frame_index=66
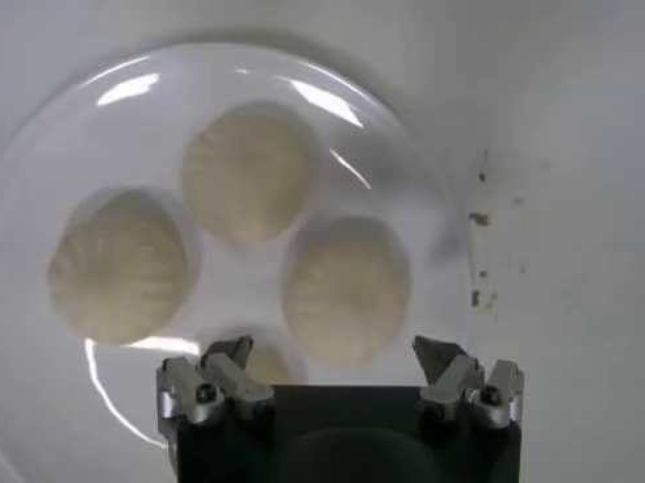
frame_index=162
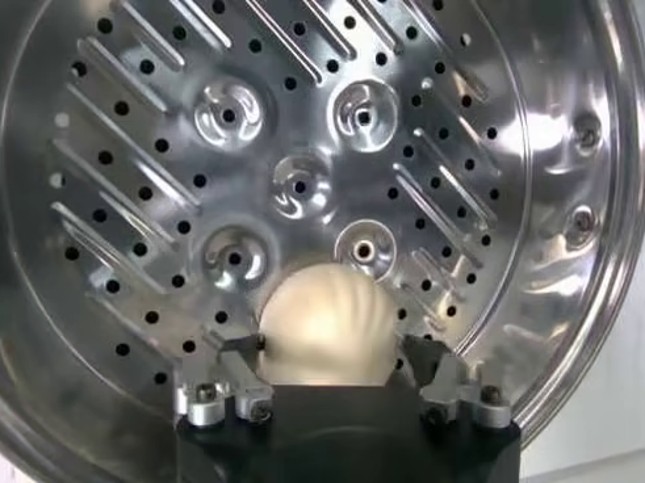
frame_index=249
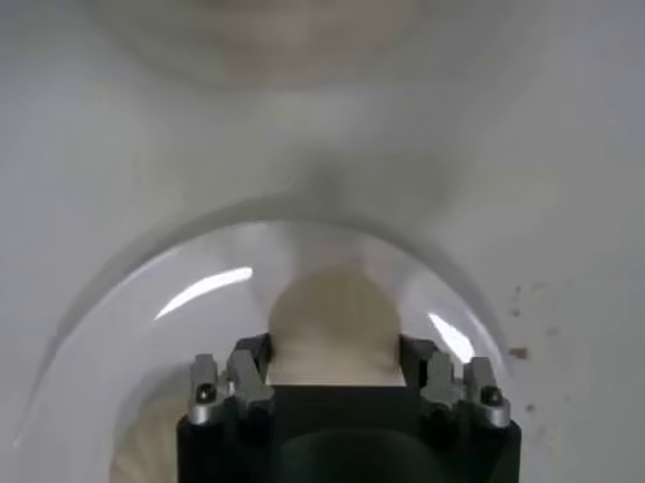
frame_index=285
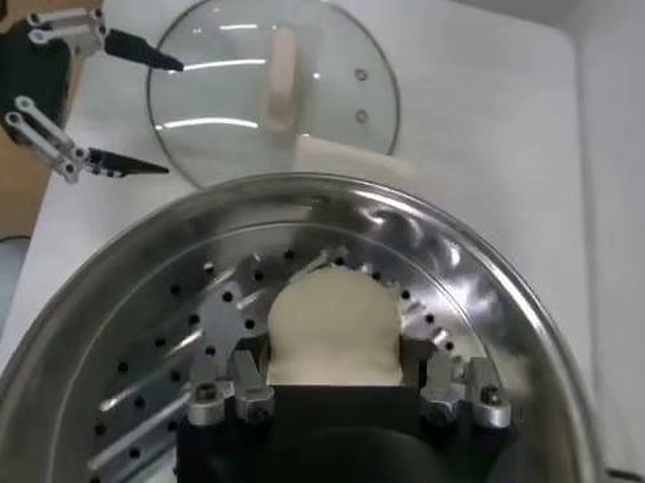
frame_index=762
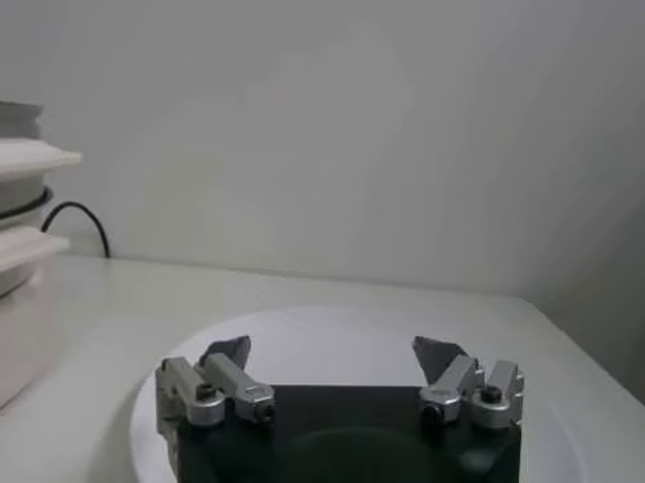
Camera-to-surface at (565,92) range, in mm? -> I'd estimate 574 mm.
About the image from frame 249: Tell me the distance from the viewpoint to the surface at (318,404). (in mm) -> About 154 mm from the camera.
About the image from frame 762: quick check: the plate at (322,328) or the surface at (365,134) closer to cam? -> Should be the plate at (322,328).
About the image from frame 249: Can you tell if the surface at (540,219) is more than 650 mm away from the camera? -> no
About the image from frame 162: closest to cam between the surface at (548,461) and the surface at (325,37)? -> It's the surface at (325,37).
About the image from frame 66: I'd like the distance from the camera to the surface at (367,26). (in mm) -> I'd estimate 302 mm.
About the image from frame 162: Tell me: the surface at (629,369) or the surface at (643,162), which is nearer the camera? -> That would be the surface at (643,162).
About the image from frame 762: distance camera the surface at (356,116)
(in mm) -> Its depth is about 588 mm.
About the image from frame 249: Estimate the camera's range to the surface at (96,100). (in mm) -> Roughly 294 mm.
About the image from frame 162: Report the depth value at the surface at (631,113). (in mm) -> 206 mm or so.
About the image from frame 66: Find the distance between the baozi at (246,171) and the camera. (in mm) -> Around 282 mm.
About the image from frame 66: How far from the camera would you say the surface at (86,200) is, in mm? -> Depth: 270 mm.
